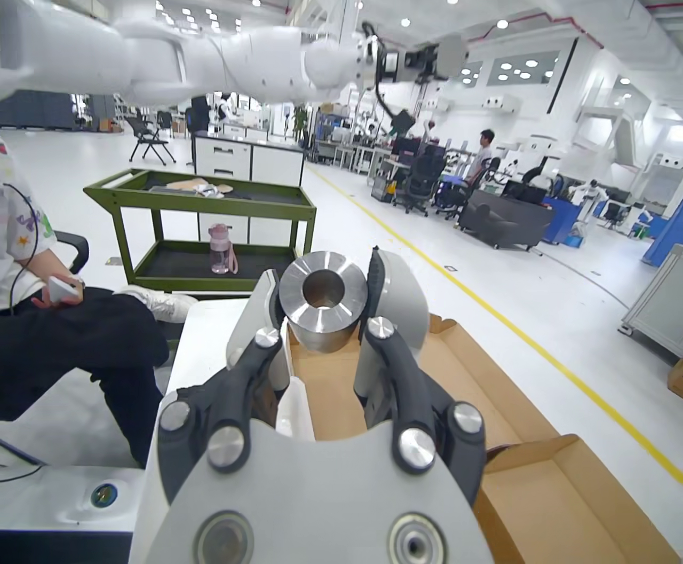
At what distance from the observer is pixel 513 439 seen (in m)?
0.432

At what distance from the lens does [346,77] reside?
1.432 feet

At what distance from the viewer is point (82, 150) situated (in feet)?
11.856

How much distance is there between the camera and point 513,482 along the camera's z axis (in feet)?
1.090

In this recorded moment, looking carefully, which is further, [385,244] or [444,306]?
[385,244]

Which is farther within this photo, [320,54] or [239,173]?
[239,173]

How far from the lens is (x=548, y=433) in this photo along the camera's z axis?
16.74 inches

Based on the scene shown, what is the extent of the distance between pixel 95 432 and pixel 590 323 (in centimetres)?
312.5

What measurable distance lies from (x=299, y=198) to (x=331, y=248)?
4.069ft

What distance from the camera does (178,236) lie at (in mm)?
2035

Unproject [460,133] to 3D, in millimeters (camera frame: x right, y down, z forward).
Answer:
(2897, -3058, 5602)

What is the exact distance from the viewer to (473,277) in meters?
2.299

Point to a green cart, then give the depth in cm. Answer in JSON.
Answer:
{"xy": [201, 198], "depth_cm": 80.0}

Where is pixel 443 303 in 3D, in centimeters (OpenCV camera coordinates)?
(80.8, 25.3, 185.0)

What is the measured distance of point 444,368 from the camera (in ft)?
1.749

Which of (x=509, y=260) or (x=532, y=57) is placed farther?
(x=532, y=57)

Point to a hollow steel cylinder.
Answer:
(323,300)

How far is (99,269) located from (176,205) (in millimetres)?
1249

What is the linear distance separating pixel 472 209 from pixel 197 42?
12.295 ft
